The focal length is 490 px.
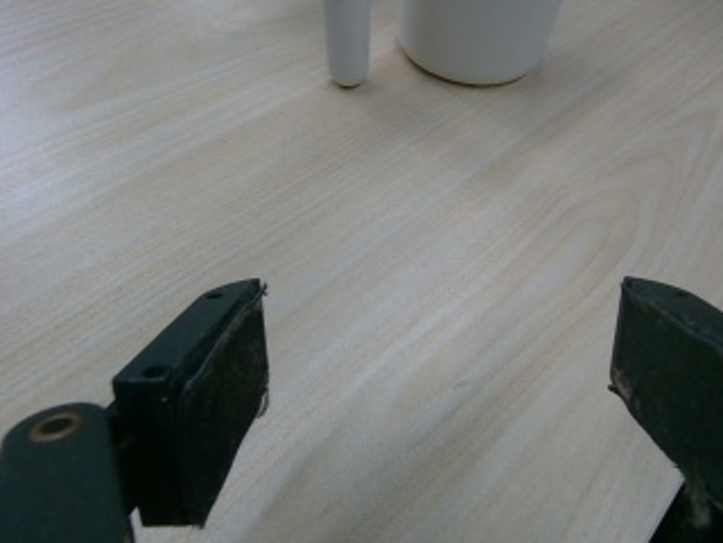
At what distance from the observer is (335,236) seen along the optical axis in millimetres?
167

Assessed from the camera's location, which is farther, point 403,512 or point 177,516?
point 403,512

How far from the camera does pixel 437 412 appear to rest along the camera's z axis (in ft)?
0.43

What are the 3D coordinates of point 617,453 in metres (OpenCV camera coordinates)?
(0.068, 0.049, 0.125)

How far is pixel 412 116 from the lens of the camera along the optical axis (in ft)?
0.68

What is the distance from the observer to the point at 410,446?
0.13 metres

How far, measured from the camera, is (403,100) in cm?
21.2

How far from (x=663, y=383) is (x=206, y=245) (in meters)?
0.14

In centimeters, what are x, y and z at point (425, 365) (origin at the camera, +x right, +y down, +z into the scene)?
(1.9, 2.7, 14.0)

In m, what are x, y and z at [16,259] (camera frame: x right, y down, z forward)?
(-0.106, -0.004, 0.160)

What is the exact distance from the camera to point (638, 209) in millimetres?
177

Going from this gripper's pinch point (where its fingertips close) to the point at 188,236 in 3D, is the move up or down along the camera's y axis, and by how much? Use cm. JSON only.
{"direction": "up", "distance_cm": 1.9}

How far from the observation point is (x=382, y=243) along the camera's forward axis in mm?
166

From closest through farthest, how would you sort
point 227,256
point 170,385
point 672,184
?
point 170,385
point 227,256
point 672,184

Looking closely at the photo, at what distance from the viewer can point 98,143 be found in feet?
0.63

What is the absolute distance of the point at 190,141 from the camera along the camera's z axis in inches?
7.63

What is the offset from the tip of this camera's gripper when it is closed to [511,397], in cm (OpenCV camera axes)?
(2.3, 2.8, 2.2)

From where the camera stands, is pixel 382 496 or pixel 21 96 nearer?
pixel 382 496

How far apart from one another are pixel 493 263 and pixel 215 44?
6.63 inches

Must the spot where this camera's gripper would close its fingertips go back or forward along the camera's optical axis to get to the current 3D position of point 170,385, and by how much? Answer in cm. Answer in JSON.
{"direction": "back", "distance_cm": 4.9}

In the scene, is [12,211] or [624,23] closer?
[12,211]

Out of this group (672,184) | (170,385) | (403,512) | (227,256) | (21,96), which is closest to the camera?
(170,385)

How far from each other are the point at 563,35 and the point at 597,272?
15.6 centimetres

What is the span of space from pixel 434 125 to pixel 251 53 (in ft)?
0.31

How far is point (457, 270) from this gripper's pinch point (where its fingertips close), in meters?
0.05

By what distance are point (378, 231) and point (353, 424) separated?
0.219ft

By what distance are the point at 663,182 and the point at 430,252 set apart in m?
0.10
